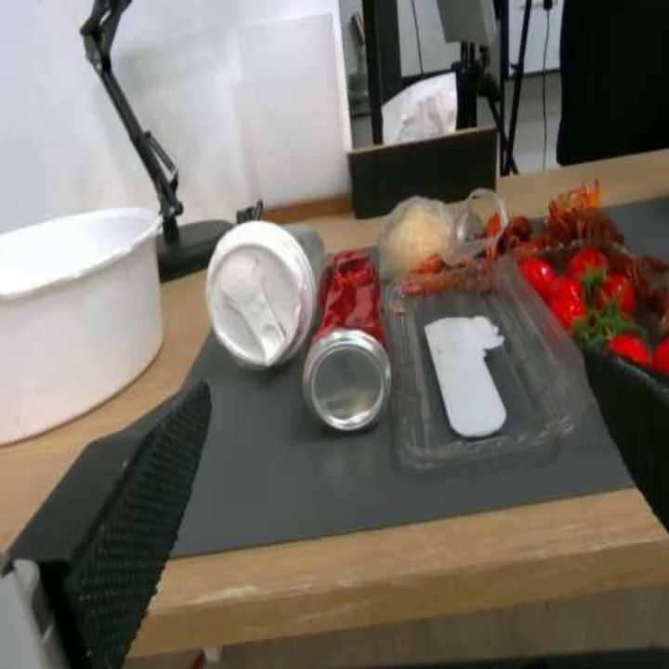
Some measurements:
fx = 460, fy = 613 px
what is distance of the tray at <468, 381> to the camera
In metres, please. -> 0.313 m
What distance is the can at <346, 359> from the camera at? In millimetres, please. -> 277 mm
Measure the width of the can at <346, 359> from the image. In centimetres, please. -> 5.4 cm
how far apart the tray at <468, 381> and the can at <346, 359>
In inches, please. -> 3.6 in
